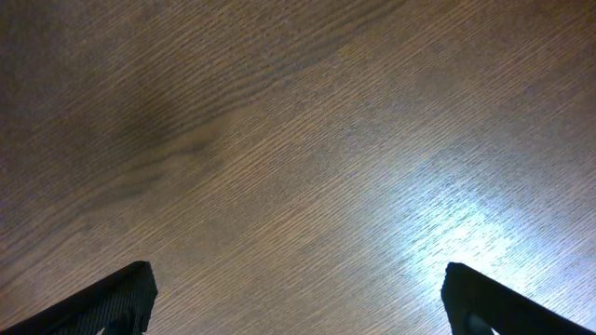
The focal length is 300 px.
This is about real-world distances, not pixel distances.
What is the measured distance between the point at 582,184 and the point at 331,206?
18.9 centimetres

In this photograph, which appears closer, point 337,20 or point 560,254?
point 337,20

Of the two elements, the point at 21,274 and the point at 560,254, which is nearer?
the point at 21,274

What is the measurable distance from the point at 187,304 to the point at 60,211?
10.7 centimetres

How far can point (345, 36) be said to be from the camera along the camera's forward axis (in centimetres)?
20.5

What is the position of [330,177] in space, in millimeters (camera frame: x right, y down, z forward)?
(24, 8, 211)

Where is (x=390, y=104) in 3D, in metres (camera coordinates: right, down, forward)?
(0.066, -0.043, 0.210)

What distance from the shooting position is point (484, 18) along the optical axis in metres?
0.209

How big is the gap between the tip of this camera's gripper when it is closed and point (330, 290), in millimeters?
137

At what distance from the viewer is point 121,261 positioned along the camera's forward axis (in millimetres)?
207

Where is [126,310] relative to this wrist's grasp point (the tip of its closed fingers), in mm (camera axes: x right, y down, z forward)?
(-45, 4, -14)

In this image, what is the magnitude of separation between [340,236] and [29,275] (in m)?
0.215

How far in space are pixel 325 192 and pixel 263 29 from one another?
0.387ft

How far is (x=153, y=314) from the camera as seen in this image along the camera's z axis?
0.211 m

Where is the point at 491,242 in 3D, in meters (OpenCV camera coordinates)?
(0.146, 0.057, 0.223)

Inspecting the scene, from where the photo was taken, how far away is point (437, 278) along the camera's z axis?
0.222m

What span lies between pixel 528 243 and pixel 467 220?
5.3cm

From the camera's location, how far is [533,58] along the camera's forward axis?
214 millimetres

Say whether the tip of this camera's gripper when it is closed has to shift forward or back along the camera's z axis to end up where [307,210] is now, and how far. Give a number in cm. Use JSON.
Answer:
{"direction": "forward", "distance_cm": 11.7}

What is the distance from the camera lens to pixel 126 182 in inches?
8.00

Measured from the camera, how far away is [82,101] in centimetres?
19.8

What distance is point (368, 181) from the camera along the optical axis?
0.699ft

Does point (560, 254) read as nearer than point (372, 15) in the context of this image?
No

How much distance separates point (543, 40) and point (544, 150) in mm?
78

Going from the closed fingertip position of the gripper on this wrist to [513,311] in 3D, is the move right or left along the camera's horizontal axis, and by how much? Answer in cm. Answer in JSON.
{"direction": "right", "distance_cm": 4.7}
